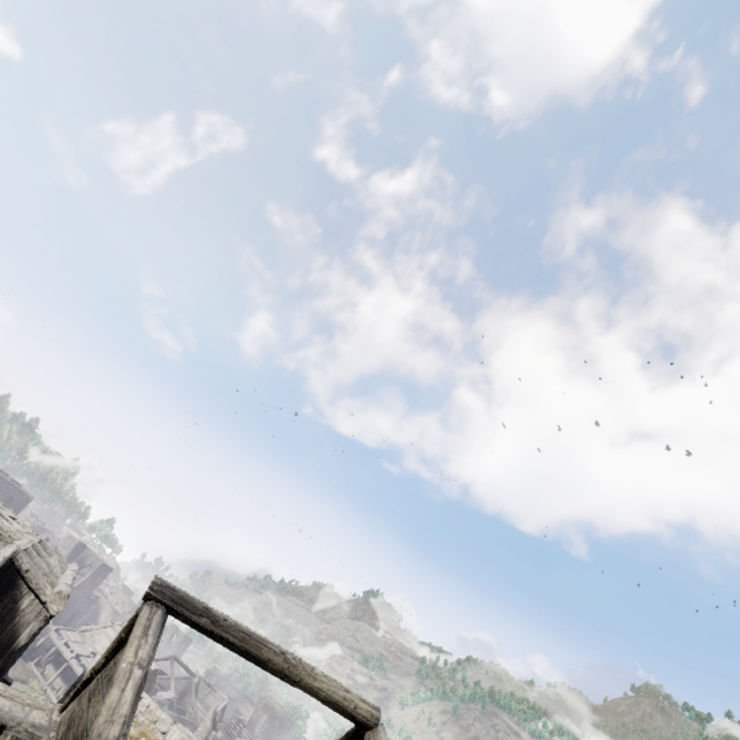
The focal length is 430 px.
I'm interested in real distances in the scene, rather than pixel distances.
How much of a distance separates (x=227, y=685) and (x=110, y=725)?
8061 centimetres

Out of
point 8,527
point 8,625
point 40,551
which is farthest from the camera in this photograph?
point 40,551

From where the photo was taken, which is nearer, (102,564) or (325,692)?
(325,692)

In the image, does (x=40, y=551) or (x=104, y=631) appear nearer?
(x=40, y=551)

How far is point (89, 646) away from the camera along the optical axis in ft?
134

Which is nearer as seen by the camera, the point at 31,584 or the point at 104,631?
the point at 31,584

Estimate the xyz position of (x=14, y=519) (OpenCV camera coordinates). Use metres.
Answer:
(-14.77, 6.05, 17.20)

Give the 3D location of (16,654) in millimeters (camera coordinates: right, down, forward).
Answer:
(-10676, 8461, 12741)

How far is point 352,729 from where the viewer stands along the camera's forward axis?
28.8 ft

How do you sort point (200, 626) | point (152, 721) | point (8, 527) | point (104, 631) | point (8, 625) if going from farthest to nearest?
point (104, 631), point (152, 721), point (8, 527), point (8, 625), point (200, 626)

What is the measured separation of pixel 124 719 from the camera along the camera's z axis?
5501 millimetres

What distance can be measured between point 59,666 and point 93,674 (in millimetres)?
44932

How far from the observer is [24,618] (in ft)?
42.8

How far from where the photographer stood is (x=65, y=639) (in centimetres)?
3959

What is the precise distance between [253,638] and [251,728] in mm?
78651

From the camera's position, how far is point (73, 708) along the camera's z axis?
8.36 m

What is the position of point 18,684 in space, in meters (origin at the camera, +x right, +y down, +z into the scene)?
(-28.12, 24.70, 33.81)

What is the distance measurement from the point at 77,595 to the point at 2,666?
5837 centimetres

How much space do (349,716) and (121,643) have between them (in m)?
4.47

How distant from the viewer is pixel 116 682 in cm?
594

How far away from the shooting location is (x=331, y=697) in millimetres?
8363

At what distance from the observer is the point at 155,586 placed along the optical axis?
7789 millimetres

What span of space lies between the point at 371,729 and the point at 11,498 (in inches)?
2433
